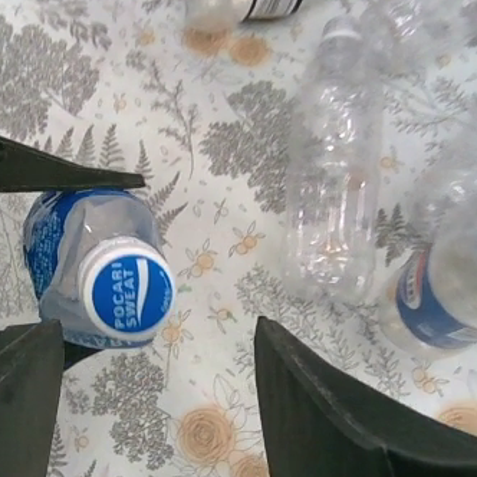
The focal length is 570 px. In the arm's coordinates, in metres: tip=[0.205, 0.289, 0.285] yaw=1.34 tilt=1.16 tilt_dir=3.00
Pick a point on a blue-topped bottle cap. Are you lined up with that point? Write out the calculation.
Blue-topped bottle cap: pixel (127, 282)
Going straight down, the gripper lands at: (237, 390)
Offset right in the picture ≈ -0.012 m
Offset up in the picture ≈ 0.018 m
Picture right, in the arm's axes = (cos(yaw), sin(yaw)) = (cos(1.34), sin(1.34)) = (0.229, 0.973)
Picture up, in the arm's axes = (-sin(yaw), cos(yaw)) = (-0.973, 0.229)
Move = offset right · picture right + offset up · picture up = -0.012 · (0.229, 0.973) + 0.018 · (-0.973, 0.229) = (-0.020, -0.008) m
Target = tip + move = (0.205, 0.289) + (-0.020, -0.008) = (0.185, 0.281) m
Length of the move = √((-0.020)² + (-0.008)²) = 0.022 m
Lined up (within 0.02 m)? 0.022 ≥ 0.02, so no
